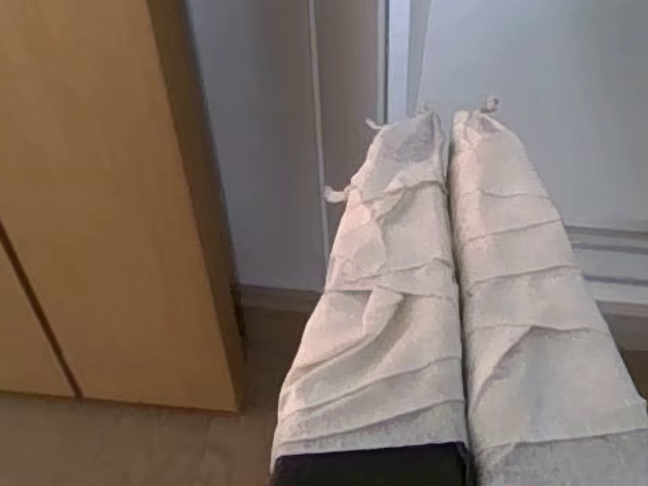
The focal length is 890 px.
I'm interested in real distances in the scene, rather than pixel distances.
Distance, the spot at <314, 216> to the spot at <37, 327>? Tell me briefly.

Looks like 25.3 cm.

Tell me the distance from the viewpoint to the spot at <259, 436>. Tell me briefly.

Close to 85.0 cm.

Is the camera more than 30 cm away from the spot at <329, 69>? Answer yes or no.

Yes.

how far is the spot at <54, 215> from the spot at <259, 436> in real life
Tell me briefly.

My estimate is 31.6 cm.

